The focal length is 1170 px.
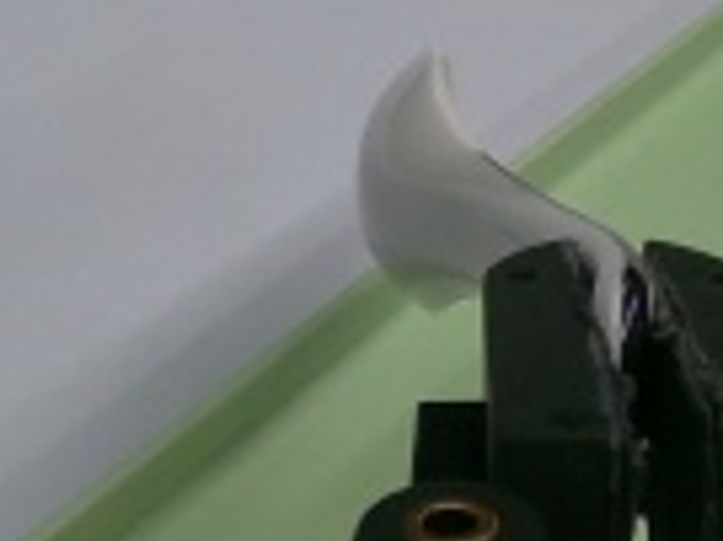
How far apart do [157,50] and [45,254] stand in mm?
73

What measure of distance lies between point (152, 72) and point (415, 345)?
108 millimetres

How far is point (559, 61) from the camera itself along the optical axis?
1.069ft

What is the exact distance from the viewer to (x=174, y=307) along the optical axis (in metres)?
0.256

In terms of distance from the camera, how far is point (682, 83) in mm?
318

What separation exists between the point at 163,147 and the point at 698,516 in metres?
0.229

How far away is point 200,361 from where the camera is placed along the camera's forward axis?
0.247 metres

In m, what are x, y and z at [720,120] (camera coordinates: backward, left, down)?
(-0.312, -0.099, -0.041)

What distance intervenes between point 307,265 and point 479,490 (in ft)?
0.642

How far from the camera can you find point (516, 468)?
75mm

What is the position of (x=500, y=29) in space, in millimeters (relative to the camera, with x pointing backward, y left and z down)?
(-333, -41, -69)

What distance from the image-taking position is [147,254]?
0.265 meters

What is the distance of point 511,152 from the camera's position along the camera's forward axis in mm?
299

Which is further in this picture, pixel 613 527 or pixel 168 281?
pixel 168 281

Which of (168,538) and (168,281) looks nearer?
(168,538)

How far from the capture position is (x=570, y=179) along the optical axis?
28.8cm
